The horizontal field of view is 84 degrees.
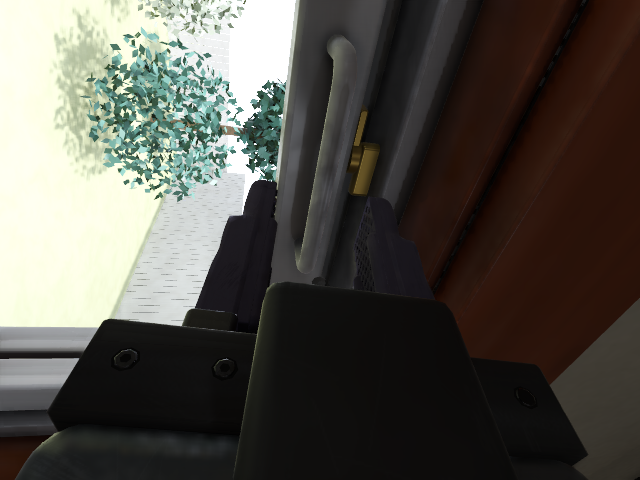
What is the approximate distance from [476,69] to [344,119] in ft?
0.201

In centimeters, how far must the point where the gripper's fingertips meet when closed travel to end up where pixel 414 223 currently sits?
7.0

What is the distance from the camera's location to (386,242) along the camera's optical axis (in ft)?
0.413

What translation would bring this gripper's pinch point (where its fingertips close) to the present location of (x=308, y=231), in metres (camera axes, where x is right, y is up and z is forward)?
(-0.005, -0.006, 0.034)

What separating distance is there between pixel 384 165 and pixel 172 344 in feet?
0.546

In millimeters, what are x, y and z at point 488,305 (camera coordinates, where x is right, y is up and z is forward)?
(79, -31, 165)

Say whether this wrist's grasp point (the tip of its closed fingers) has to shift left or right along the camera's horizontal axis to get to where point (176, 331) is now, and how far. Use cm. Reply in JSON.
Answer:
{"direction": "left", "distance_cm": 2.8}

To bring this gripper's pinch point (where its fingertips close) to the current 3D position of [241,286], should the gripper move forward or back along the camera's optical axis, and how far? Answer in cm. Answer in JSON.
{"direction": "back", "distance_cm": 6.2}

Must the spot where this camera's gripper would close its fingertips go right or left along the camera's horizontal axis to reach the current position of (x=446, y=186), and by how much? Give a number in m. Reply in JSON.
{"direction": "right", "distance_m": 0.062}

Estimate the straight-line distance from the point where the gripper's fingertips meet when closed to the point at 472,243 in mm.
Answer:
72

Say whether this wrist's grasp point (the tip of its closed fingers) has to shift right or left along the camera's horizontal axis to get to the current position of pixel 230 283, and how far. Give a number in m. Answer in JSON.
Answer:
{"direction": "left", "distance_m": 0.023}

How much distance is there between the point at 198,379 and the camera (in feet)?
0.208

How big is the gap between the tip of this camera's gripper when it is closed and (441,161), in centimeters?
7.1

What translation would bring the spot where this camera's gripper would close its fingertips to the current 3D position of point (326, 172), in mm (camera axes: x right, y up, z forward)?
(4, 22, 11)

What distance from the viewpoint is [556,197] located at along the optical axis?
0.130 meters

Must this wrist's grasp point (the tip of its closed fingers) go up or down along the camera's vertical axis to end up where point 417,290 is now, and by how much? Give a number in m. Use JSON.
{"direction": "down", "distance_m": 0.026}

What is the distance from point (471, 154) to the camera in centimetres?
15.3

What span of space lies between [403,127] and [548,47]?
7.4 centimetres

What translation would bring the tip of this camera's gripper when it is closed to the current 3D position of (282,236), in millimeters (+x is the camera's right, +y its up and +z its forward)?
(-24, -9, 75)

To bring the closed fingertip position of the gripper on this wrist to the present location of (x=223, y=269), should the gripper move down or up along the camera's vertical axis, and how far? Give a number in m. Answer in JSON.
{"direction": "down", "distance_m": 0.019}
